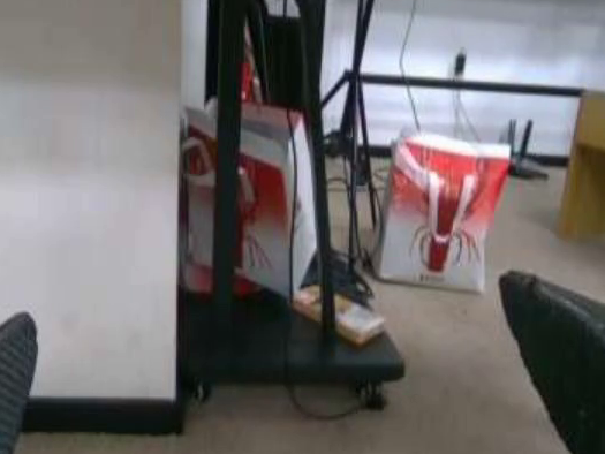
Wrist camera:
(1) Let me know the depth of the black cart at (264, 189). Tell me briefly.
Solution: That's 1.0 meters.
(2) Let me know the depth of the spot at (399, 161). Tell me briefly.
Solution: That's 1.5 meters.
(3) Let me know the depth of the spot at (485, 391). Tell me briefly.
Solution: That's 1.2 meters.
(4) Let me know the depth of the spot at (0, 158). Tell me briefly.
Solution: That's 0.8 meters.
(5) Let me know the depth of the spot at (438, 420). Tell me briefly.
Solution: That's 1.1 meters.
